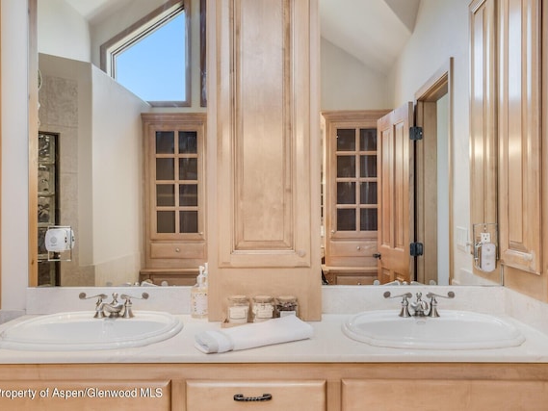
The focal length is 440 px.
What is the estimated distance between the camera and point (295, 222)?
69.7 inches

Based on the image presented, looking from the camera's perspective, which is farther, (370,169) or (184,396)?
(370,169)

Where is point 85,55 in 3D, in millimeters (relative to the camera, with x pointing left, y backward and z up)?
(816, -1866, 650)

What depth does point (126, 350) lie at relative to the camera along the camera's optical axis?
1.40 meters

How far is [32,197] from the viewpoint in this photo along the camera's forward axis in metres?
1.81

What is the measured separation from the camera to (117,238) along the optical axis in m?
1.86

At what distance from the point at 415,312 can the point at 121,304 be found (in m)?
1.18

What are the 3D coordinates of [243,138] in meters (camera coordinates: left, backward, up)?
(0.13, -1.76, 0.27)

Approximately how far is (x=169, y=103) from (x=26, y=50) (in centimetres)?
63

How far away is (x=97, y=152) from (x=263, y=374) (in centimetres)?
116

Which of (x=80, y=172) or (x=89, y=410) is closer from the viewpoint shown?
(x=89, y=410)

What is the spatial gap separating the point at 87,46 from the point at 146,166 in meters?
0.58

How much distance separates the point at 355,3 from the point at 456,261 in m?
1.20

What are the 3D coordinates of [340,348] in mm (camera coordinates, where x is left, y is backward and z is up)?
(-216, -1427, -468)

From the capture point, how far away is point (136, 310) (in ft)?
5.98

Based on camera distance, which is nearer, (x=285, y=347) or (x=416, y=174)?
(x=285, y=347)

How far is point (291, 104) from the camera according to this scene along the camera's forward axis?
1.77 meters

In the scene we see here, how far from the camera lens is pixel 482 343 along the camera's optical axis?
1432 mm

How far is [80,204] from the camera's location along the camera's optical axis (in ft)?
6.07

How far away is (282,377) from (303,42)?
4.18 ft

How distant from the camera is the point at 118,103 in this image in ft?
6.14
